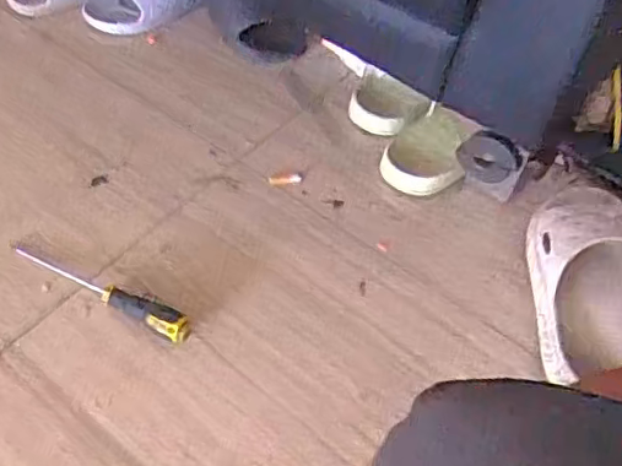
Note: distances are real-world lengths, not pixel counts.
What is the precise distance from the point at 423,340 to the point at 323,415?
128 mm

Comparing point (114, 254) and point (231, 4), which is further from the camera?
point (231, 4)

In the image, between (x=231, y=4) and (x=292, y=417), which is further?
(x=231, y=4)

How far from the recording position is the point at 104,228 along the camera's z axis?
0.708 meters

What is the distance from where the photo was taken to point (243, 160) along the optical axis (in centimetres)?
79.1

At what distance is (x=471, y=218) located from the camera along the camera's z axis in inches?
30.20

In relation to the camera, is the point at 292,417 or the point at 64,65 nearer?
the point at 292,417

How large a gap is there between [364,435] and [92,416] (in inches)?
9.22

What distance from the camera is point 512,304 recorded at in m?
0.704

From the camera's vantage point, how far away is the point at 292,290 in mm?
687

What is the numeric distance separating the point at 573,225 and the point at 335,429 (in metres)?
0.306

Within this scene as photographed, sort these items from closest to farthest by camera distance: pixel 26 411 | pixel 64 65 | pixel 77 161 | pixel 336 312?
1. pixel 26 411
2. pixel 336 312
3. pixel 77 161
4. pixel 64 65

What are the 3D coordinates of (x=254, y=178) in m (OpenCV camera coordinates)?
(-0.064, -0.061, 0.770)

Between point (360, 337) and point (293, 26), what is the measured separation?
1.303ft

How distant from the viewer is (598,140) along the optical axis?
826 millimetres

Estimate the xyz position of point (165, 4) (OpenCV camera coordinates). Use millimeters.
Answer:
(-198, -310, 917)

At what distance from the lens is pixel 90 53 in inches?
34.95

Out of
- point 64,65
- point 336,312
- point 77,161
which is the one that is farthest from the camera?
point 64,65

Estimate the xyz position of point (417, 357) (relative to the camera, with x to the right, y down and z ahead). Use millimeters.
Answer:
(98, 116, 660)

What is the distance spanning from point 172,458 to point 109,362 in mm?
105

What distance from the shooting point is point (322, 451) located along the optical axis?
0.593 m

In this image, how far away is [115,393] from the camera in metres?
0.603

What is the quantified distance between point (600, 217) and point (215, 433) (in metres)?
0.420
